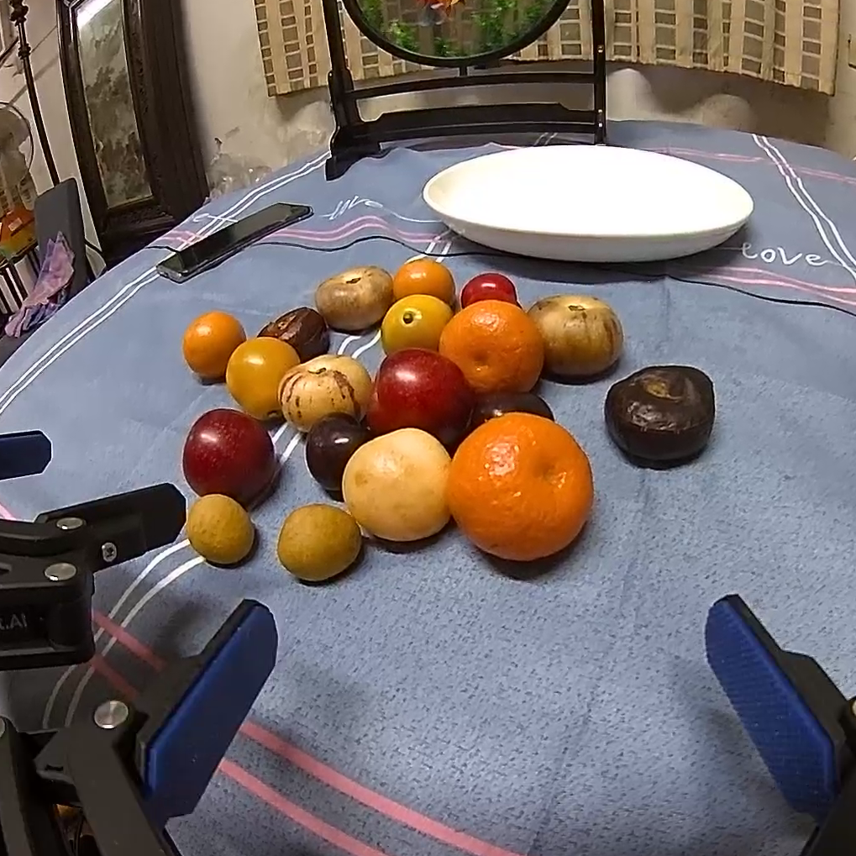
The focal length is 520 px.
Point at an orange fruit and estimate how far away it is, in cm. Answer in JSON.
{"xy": [521, 477], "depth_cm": 14.6}
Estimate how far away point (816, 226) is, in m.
0.348
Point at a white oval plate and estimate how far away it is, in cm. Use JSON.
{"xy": [576, 204], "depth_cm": 39.3}
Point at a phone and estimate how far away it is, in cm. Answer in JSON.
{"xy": [212, 249], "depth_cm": 41.2}
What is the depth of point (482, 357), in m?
0.206
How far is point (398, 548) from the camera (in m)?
0.174
